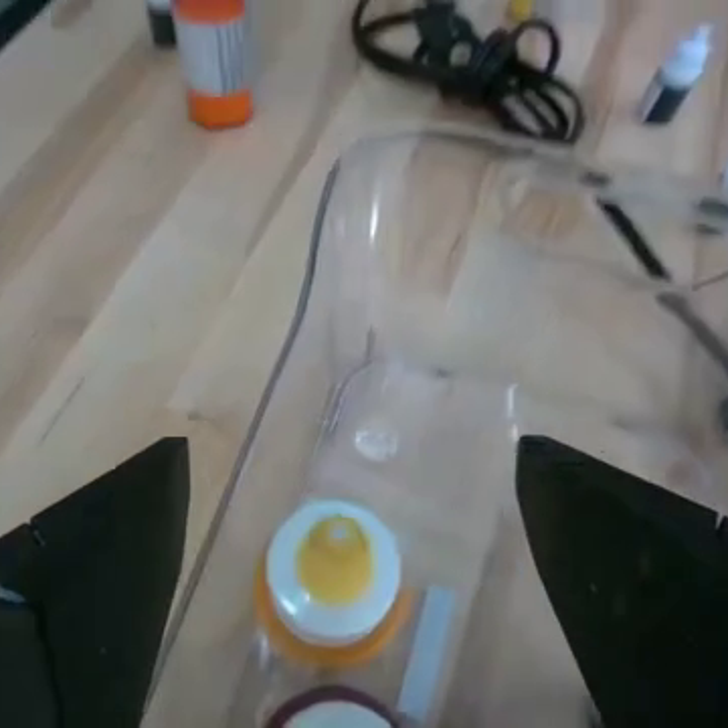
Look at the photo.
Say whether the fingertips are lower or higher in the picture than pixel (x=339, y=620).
Higher
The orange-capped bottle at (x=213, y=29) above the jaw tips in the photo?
Yes
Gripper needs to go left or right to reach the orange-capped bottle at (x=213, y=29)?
Left
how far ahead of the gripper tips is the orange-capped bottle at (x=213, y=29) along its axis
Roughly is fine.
Around 22 centimeters
